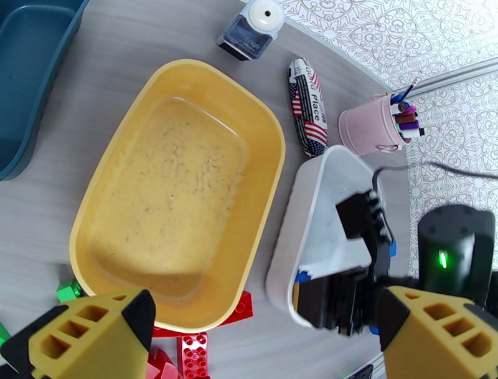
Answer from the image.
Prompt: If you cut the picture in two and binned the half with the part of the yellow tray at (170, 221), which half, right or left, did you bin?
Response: left

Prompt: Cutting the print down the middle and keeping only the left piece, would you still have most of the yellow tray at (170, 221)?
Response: yes

